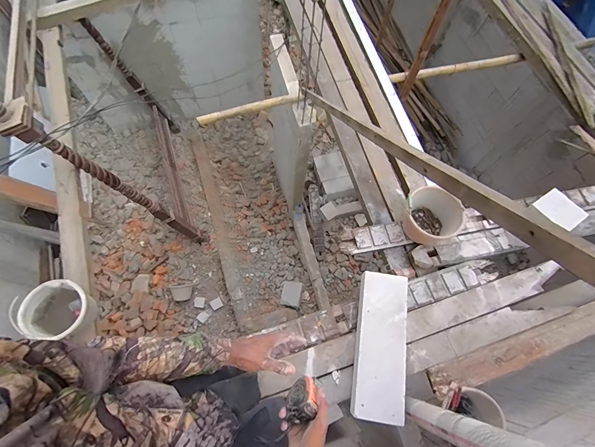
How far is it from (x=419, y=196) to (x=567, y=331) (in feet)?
3.018

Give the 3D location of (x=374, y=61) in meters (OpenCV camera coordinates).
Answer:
(0.597, -1.248, 2.273)

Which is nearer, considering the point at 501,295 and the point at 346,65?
the point at 501,295

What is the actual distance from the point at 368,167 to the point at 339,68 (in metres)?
0.850

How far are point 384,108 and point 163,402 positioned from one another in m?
2.189

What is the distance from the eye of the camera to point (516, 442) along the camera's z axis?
67.7 centimetres

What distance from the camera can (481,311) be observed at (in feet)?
4.722

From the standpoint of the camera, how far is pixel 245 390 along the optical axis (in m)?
0.932

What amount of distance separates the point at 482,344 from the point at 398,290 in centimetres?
48.6

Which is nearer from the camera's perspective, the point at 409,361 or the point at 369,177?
the point at 409,361

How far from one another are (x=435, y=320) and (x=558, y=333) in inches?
22.66

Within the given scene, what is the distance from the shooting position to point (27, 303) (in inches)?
54.44

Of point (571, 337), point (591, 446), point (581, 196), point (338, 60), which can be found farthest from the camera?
point (338, 60)

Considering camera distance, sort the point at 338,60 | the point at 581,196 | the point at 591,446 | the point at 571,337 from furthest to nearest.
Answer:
the point at 338,60, the point at 581,196, the point at 571,337, the point at 591,446

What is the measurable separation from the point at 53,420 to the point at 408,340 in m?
1.436

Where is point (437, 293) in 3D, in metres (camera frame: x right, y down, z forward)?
(0.703, 0.351, 1.478)

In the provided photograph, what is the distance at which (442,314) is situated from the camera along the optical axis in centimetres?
144.2

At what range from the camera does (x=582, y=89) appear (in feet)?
6.673

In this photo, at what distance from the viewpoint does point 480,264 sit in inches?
61.07

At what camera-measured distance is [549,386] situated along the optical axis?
5.309ft

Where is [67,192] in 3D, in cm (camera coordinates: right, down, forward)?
(-138.8, -18.6, 177.0)

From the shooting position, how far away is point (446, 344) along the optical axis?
1.395 m

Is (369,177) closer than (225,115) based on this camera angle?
Yes
